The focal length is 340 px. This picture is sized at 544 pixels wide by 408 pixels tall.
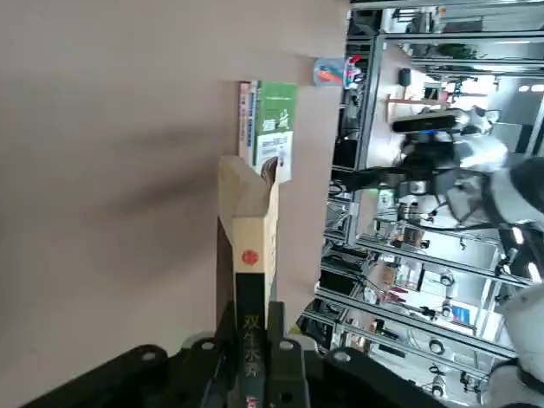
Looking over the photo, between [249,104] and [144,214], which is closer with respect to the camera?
[144,214]

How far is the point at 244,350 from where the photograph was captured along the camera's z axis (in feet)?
0.393

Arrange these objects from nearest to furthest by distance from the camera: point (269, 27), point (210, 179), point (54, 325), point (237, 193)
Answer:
point (237, 193), point (54, 325), point (210, 179), point (269, 27)

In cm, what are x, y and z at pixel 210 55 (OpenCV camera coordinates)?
(-10.9, -26.3, 59.7)

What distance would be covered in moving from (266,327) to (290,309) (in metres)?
1.195

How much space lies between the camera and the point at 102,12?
0.412 metres

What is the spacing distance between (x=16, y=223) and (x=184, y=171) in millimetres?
271

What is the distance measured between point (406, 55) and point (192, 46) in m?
2.257

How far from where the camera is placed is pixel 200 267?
697 millimetres

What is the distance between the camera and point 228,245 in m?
0.153

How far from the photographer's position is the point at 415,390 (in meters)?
0.087

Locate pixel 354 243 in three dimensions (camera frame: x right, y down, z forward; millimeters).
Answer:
(527, 255, 2133)

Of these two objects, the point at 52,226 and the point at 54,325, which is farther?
the point at 54,325

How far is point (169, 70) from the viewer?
1.711 ft

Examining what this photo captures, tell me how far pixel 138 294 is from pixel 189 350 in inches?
19.67

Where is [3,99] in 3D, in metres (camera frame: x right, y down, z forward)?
(-0.271, -0.106, 0.340)

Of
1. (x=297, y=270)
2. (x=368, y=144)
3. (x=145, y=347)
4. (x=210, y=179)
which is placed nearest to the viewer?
(x=145, y=347)

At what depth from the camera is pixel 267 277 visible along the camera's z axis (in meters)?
0.120

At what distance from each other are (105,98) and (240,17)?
1.128 feet

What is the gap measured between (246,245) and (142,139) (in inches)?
17.52

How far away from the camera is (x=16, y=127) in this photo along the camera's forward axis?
354mm

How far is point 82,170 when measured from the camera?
0.428 m

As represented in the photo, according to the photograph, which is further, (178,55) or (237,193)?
(178,55)
